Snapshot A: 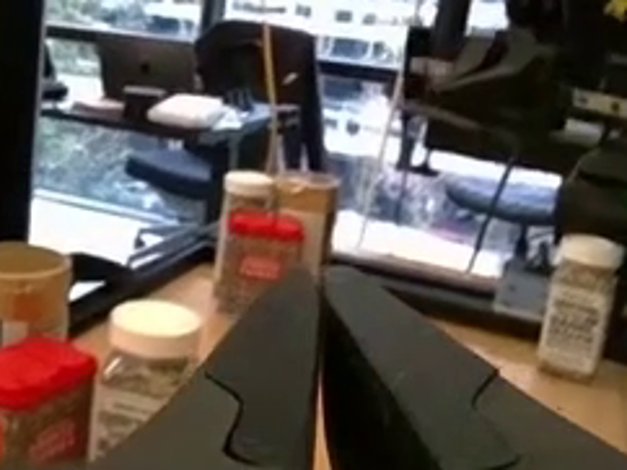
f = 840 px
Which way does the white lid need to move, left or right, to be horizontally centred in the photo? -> right
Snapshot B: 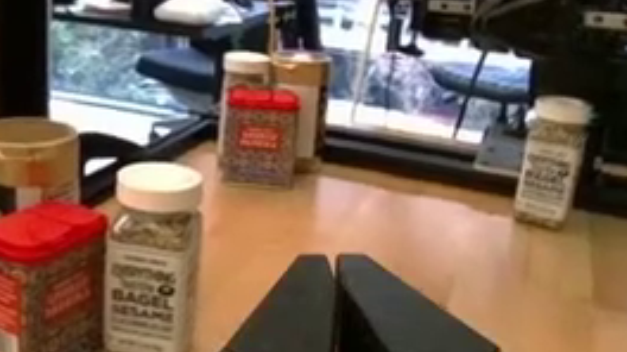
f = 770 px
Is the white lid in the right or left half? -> left
